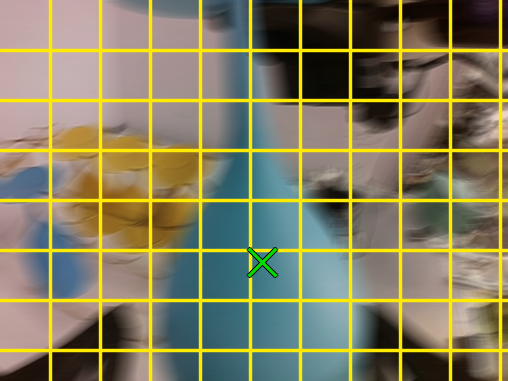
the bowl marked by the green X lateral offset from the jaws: 0.4cm to the right.
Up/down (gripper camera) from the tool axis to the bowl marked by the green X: Up.
